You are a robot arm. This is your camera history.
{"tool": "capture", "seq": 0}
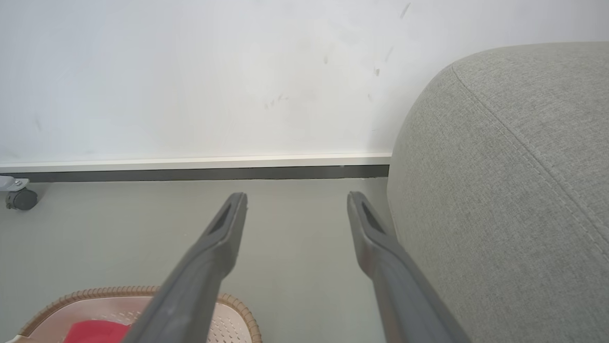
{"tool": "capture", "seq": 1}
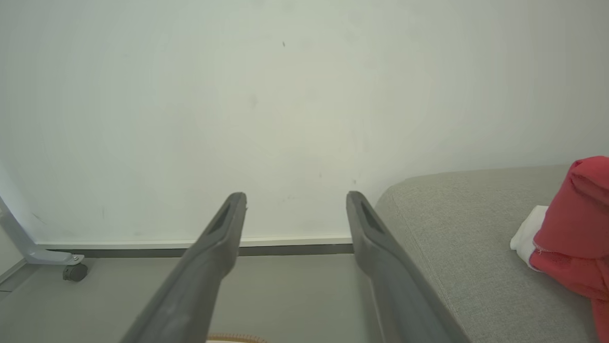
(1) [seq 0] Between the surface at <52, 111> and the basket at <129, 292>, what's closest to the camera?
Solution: the basket at <129, 292>
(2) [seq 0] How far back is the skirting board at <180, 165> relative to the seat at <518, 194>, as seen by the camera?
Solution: 44.1 centimeters
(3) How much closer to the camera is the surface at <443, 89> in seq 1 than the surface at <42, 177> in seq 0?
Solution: 12.1 centimeters
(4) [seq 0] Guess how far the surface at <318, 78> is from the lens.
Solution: 46.4 centimeters
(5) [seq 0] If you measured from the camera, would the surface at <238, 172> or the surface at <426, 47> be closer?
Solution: the surface at <426, 47>
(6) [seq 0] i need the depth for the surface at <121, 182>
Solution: 67.2 centimeters
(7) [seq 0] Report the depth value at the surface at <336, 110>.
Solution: 49.9 centimeters
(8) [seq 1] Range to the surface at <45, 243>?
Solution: 82.3 centimeters
